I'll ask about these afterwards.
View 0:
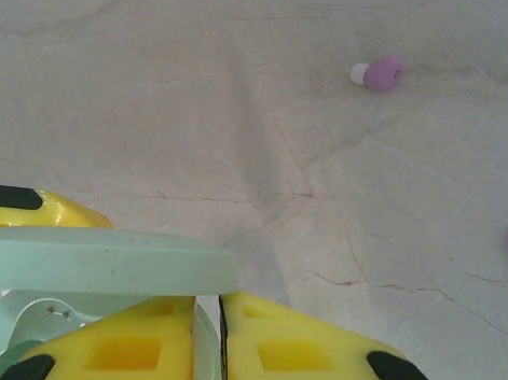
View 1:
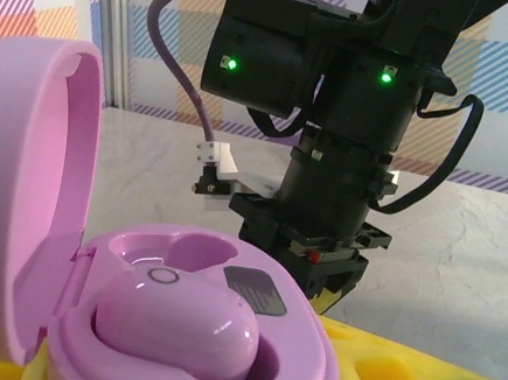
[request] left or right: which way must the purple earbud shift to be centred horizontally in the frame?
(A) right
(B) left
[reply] (A) right
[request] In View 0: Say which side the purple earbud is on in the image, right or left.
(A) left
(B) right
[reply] (B) right
